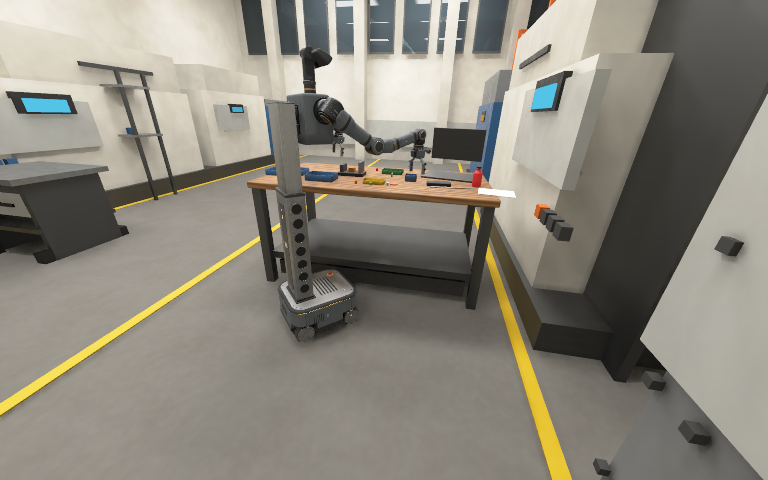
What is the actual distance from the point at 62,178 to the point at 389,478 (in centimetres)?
373.2

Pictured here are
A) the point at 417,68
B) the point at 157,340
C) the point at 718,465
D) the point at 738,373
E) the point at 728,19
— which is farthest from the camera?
the point at 417,68

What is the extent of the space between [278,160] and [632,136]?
1972mm

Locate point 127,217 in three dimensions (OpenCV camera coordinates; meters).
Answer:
(-3.438, -0.302, 3.743)

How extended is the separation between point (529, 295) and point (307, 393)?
156.0cm

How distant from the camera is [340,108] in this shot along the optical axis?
1320 mm

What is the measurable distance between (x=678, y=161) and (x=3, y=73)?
5.982m

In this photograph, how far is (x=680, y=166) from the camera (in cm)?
129.9

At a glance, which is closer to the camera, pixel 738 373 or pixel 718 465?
pixel 738 373

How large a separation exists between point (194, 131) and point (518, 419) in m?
6.566

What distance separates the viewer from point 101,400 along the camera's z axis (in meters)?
1.402

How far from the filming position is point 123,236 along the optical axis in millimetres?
3189

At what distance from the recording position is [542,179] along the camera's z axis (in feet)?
6.772

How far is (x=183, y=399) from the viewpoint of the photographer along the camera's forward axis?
1.418 m

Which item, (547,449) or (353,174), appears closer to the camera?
(547,449)

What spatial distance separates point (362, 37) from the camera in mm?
7741

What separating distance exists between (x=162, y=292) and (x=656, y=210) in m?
3.309

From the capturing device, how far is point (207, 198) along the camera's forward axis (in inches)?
182.90

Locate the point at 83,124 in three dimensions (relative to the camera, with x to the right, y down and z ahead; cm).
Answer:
(-391.7, -150.6, 364.0)

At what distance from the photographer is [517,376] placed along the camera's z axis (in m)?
1.599

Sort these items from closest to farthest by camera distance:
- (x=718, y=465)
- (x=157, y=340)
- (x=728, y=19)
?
(x=718, y=465) < (x=728, y=19) < (x=157, y=340)

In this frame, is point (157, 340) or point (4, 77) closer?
point (157, 340)

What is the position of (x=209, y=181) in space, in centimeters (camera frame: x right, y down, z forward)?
(-358.7, -120.2, 573.9)
